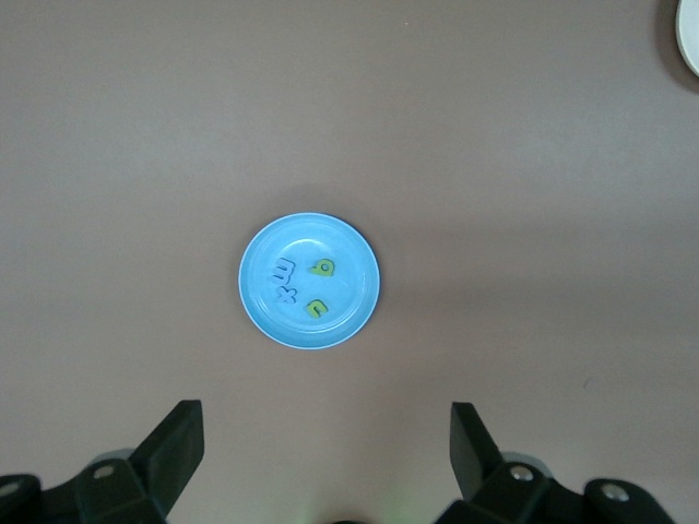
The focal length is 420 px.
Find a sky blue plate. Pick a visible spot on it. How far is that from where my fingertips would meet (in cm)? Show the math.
Where the fingertips would meet: pixel (326, 426), depth ≈ 16.4 cm
Sky blue plate: pixel (309, 283), depth ≈ 62.2 cm
Forward = object depth − fingertip depth = 62.2 − 16.4 = 45.8 cm
Right of the fingertips ≈ -5.3 cm
Down from the fingertips ≈ -3.8 cm
Total distance = √(forward² + right² + down²) = √(45.8² + (-5.3)² + (-3.8)²) = 46.3 cm
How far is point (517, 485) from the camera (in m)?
0.100
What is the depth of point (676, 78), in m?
0.583
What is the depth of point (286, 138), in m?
0.586
